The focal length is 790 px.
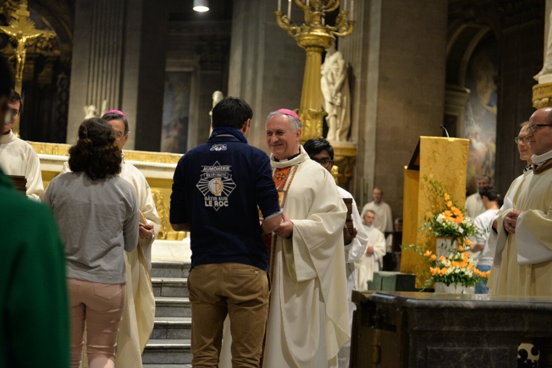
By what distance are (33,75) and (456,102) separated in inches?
544

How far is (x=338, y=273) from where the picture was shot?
4.62 m

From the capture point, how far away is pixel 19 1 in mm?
21219

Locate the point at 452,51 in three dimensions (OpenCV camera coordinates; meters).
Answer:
(5.25, -3.92, 23.41)

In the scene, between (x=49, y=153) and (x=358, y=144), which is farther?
(x=358, y=144)

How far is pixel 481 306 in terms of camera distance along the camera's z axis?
317cm

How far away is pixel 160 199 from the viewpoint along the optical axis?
819 centimetres

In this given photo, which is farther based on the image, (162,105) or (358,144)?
(162,105)

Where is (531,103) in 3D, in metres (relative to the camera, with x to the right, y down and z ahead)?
(6.18, -1.94, 19.08)

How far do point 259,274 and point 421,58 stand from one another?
12669 millimetres

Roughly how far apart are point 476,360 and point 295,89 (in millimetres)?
14997

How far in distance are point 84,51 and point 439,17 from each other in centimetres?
938

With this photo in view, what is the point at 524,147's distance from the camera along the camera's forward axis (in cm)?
562

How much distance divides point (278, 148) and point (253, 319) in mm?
1200

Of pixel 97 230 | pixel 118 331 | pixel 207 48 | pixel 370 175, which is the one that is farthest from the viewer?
pixel 207 48

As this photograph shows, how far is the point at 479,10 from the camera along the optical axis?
21469mm

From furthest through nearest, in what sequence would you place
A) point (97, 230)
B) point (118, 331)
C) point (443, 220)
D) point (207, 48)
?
point (207, 48)
point (443, 220)
point (118, 331)
point (97, 230)

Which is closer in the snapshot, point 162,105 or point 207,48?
point 162,105

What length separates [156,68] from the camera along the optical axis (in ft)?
69.9

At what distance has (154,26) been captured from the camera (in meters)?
21.2

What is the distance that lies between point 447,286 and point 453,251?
37 centimetres

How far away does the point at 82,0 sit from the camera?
2061cm

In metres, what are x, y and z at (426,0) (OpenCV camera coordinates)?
(3.00, -3.65, 15.70)
